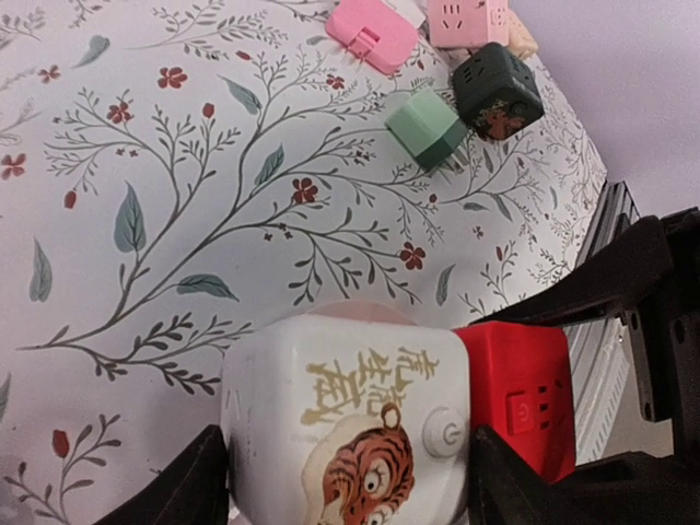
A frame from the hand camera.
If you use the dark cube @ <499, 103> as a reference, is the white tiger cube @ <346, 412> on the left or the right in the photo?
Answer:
left
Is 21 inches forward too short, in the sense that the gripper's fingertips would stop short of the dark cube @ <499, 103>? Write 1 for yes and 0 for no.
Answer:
0
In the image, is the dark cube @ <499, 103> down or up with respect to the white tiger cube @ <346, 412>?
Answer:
up
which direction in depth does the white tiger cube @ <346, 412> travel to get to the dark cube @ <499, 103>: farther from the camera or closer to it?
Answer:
farther
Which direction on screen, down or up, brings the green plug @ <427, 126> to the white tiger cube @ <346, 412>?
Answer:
down
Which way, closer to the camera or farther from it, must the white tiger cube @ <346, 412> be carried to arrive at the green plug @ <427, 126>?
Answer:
farther
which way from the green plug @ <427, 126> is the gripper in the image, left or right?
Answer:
left
